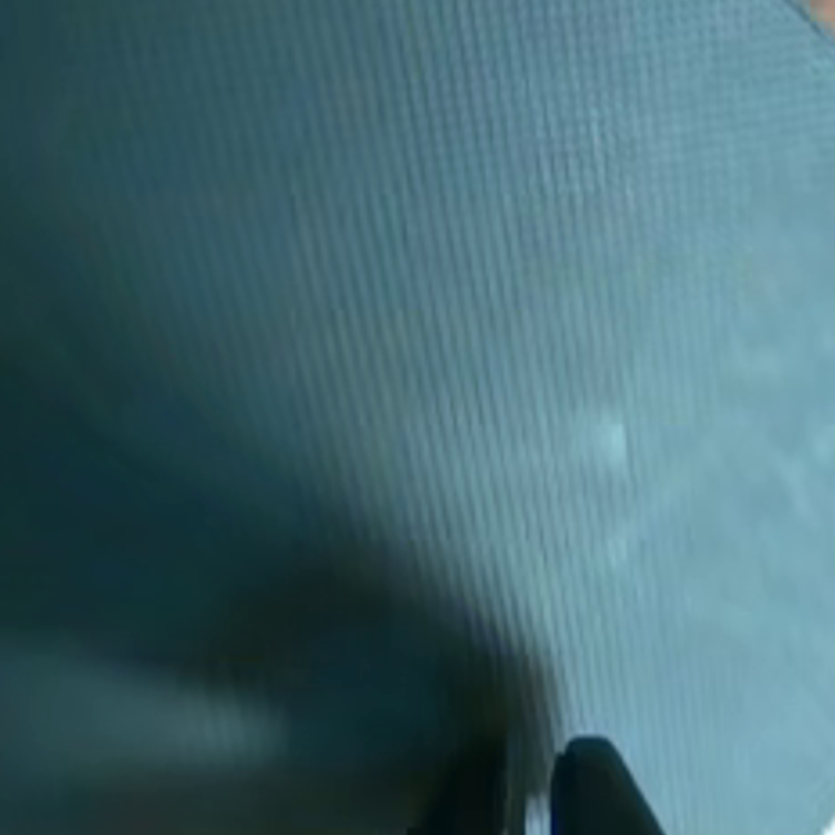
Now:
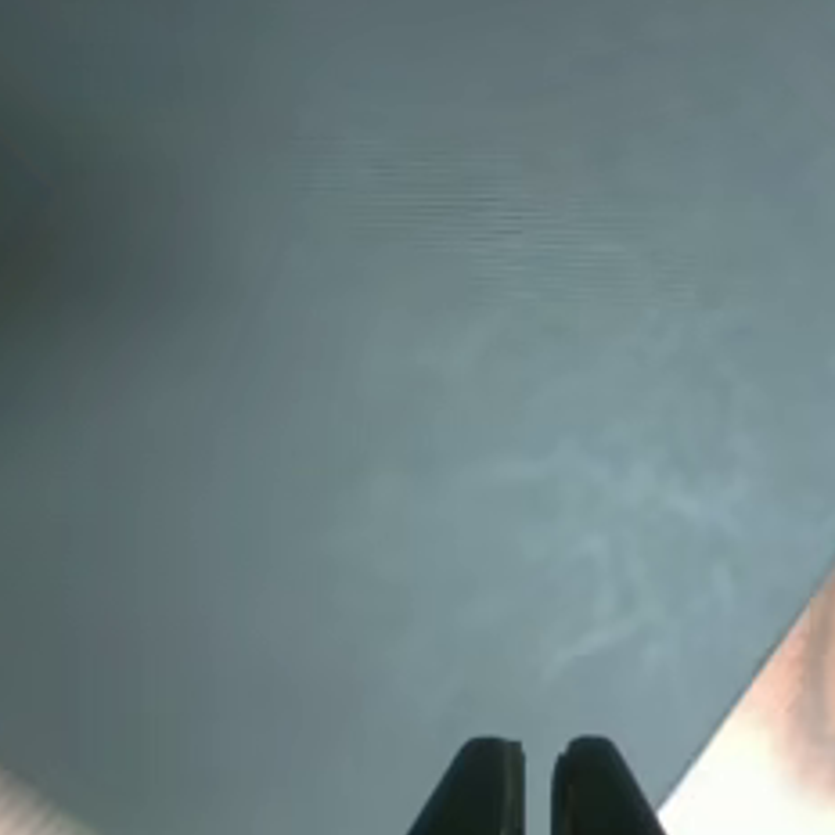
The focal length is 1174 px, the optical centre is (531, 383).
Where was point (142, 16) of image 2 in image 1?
out of view
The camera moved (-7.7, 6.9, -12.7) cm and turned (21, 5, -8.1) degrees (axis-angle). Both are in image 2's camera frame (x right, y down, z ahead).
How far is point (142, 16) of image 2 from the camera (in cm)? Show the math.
Same point in image 1: out of view, so can't triangulate
Depth by eye: about 16.1 cm
